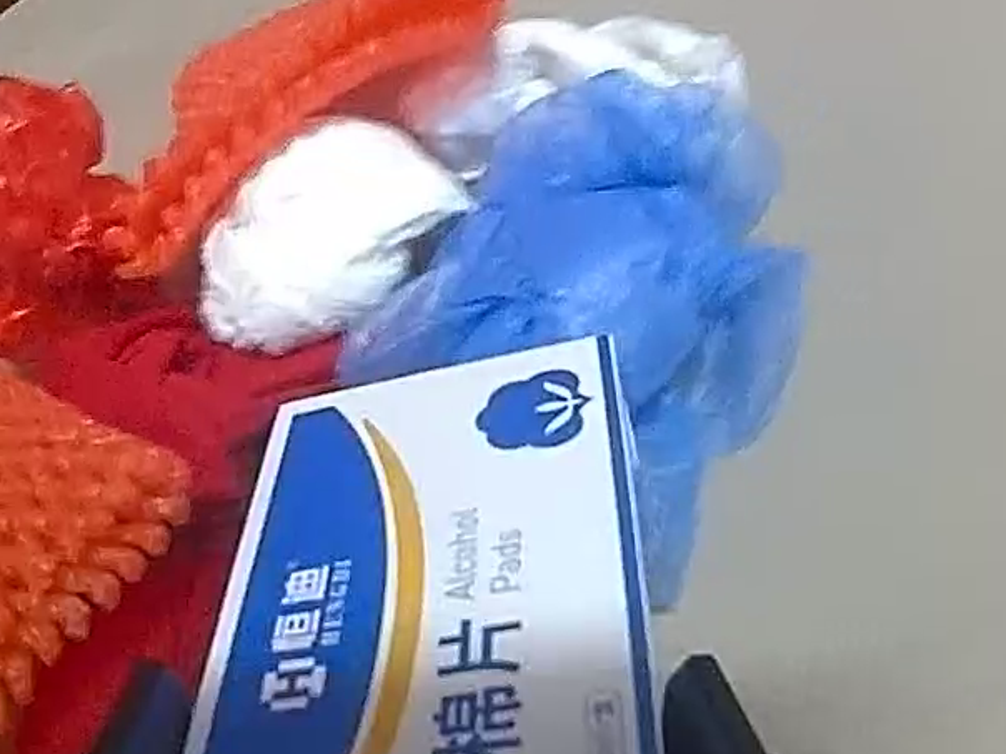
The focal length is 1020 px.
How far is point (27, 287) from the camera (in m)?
0.217
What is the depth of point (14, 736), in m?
0.142
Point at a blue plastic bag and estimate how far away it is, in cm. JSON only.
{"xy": [613, 215], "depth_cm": 19.5}
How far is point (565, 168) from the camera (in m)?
0.206
